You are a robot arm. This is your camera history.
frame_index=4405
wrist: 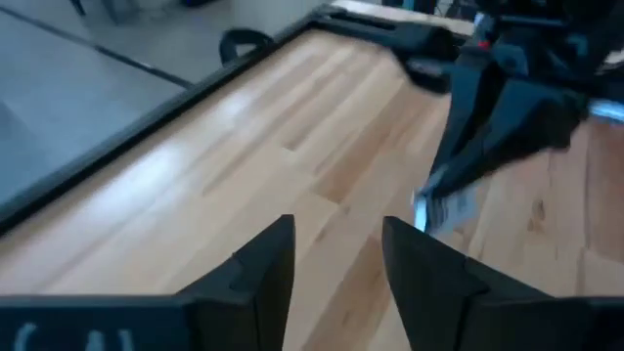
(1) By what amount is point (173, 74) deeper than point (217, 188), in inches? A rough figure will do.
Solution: 80 inches.
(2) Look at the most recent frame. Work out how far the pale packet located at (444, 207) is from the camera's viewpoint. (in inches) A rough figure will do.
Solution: 7 inches.
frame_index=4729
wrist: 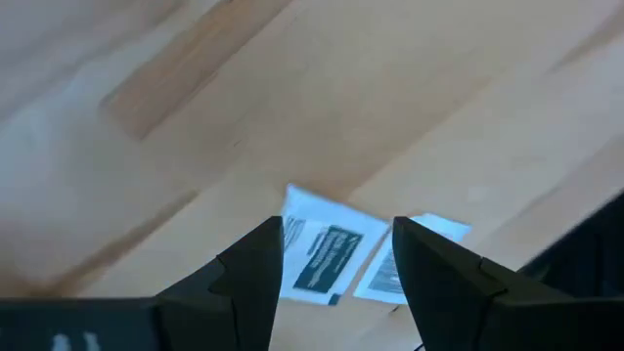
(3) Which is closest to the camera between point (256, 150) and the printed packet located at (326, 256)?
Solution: Point (256, 150).
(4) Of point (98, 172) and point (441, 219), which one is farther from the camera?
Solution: Point (441, 219).
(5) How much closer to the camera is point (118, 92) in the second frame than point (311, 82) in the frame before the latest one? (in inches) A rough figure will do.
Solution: 16 inches.
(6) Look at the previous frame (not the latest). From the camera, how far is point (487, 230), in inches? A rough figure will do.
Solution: 12 inches.
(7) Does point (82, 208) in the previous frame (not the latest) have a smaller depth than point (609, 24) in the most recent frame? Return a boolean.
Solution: False
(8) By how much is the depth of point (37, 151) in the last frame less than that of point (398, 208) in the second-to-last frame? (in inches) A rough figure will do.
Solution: 9 inches.
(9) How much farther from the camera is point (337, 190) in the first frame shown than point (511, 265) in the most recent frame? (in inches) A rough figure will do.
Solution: 5 inches.
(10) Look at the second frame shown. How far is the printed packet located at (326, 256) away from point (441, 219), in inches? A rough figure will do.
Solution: 3 inches.
